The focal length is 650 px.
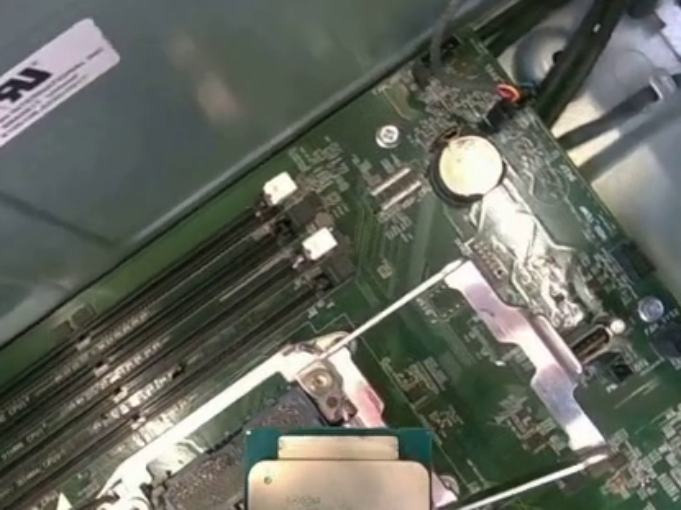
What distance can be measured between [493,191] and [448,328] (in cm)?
4.7

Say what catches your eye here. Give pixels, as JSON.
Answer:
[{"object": "cpu cover", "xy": [525, 336]}]

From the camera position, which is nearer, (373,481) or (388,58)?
(373,481)

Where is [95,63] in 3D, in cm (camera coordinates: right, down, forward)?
(-4.0, -3.2, 10.7)

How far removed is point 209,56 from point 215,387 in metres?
0.110

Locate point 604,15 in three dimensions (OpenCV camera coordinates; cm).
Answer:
(8.9, -8.1, 23.0)

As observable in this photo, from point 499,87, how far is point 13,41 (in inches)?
5.70

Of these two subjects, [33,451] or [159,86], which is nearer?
[159,86]

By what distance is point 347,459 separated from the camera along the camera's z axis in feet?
0.504

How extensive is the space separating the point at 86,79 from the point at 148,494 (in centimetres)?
13.8

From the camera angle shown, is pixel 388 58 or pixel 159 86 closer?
pixel 159 86

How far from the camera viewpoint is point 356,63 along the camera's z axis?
0.195 metres

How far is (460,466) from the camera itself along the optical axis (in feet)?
0.674

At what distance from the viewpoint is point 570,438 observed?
0.207 m

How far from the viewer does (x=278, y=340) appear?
0.207 metres

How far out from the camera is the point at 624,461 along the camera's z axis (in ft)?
0.680

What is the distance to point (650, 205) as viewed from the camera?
9.12 inches

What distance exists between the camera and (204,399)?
20.3 centimetres
